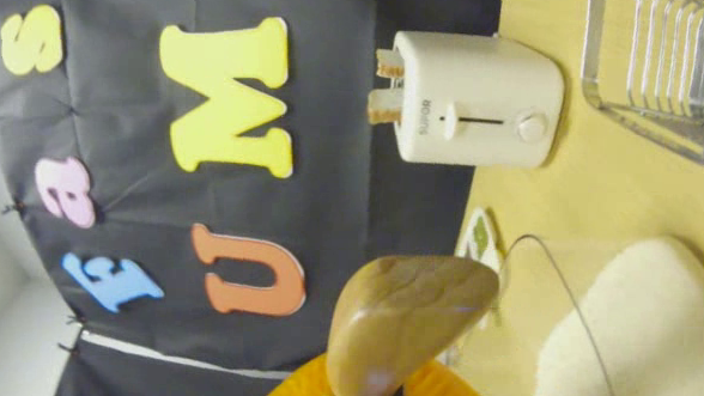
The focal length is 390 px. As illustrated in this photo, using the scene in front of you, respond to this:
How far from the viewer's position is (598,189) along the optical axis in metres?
0.306

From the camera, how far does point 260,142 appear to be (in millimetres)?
762

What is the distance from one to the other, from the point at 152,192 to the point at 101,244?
331 millimetres

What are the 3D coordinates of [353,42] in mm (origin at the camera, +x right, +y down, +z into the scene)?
(2, -310, 624)

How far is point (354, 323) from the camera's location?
0.288ft

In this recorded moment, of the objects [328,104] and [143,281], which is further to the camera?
[143,281]

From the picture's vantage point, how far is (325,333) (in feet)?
3.295

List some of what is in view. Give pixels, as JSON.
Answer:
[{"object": "rice", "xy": [647, 351]}]

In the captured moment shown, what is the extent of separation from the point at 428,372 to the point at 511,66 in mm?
308

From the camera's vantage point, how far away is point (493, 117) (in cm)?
32.9

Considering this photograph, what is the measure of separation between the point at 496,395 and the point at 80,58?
1149 mm

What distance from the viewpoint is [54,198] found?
91.1 cm

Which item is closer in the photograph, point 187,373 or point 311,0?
point 311,0

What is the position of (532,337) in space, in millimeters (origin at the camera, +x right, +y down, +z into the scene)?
(212, 190, 392)

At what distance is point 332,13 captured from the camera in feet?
1.965

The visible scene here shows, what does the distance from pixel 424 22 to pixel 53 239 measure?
4.270ft

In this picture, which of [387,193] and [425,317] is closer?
[425,317]

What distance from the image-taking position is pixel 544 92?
312mm
